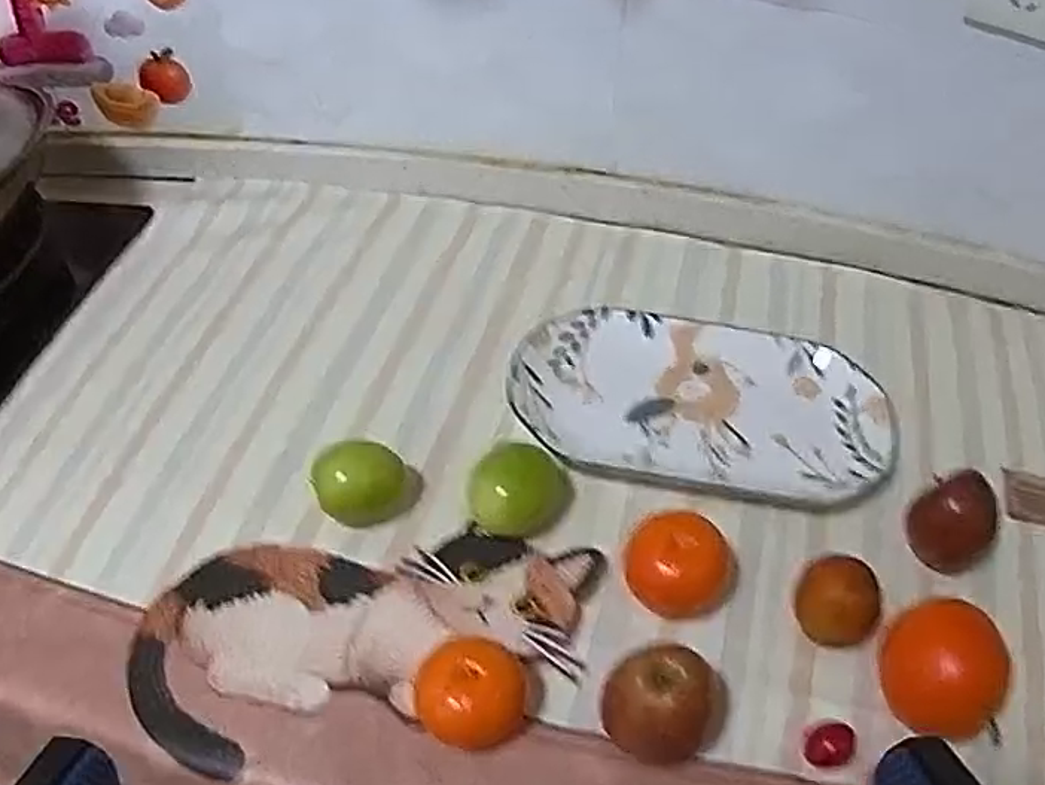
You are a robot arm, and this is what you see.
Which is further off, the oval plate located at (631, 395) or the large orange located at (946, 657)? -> the oval plate
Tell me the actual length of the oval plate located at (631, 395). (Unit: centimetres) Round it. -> around 29 centimetres
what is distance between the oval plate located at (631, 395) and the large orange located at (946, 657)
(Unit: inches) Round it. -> around 12 inches
